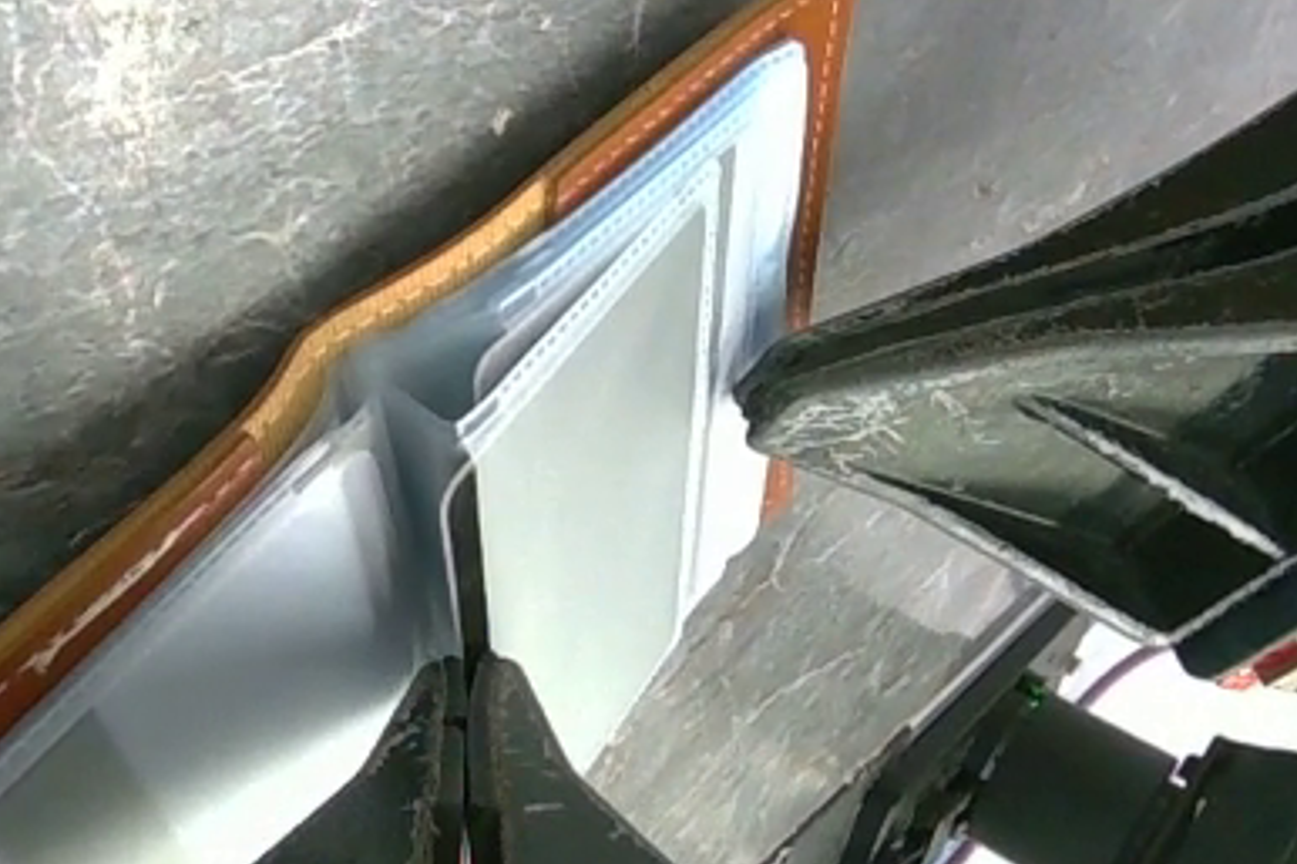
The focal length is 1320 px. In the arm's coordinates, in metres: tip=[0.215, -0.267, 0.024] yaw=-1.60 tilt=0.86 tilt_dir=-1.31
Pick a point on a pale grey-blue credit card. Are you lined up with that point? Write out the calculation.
Pale grey-blue credit card: at (593, 475)
Going straight down, the gripper lands at: (352, 620)
Offset right in the picture ≈ 0.029 m
Offset up in the picture ≈ 0.013 m
Picture right, in the arm's axes = (cos(yaw), sin(yaw)) = (cos(-1.60), sin(-1.60)) = (-0.029, -1.000)
Picture up, in the arm's axes = (-sin(yaw), cos(yaw)) = (1.000, -0.029)
Move = offset right × picture right + offset up × picture up = 0.029 × (-0.029, -1.000) + 0.013 × (1.000, -0.029) = (0.012, -0.029) m
Target = tip + move = (0.215, -0.267) + (0.012, -0.029) = (0.227, -0.296) m
Distance to move = √(0.012² + (-0.029)²) = 0.031 m
Lined up (within 0.02 m)? 0.031 ≥ 0.02, so no
